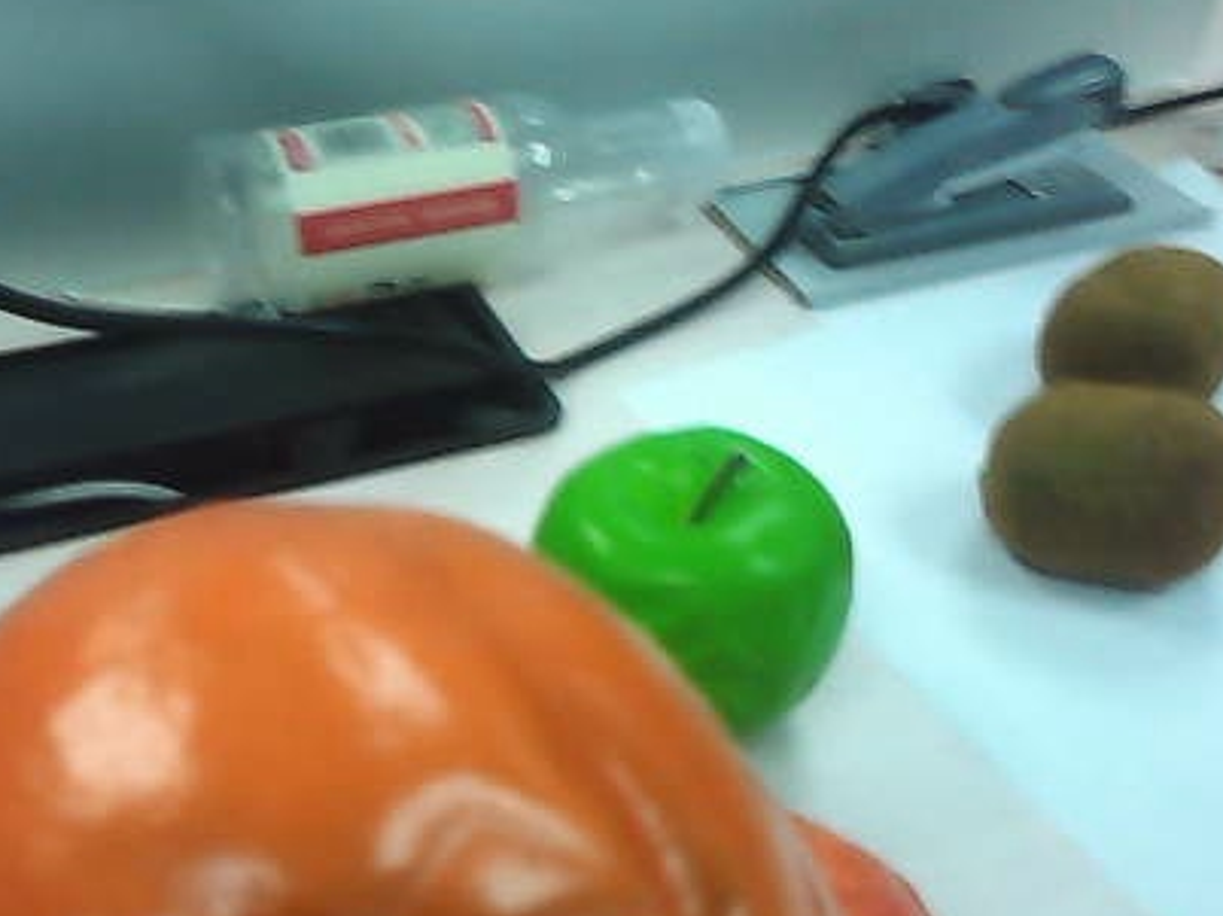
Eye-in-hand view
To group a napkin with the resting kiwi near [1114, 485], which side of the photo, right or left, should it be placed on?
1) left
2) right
2) right
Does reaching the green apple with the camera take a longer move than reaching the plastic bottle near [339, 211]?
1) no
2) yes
1) no
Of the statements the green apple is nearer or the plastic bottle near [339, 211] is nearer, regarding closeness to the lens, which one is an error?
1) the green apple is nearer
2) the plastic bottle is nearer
2) the plastic bottle is nearer
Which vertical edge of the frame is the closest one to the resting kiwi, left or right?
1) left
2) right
2) right
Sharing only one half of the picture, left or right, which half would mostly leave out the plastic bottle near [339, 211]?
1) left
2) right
2) right
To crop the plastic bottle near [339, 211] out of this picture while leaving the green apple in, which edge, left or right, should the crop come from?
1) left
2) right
1) left
